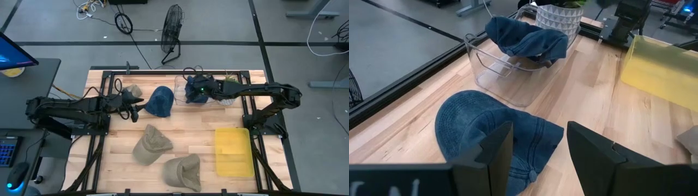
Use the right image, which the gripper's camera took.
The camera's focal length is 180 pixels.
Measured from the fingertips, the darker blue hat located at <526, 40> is twenty-six centimetres away.
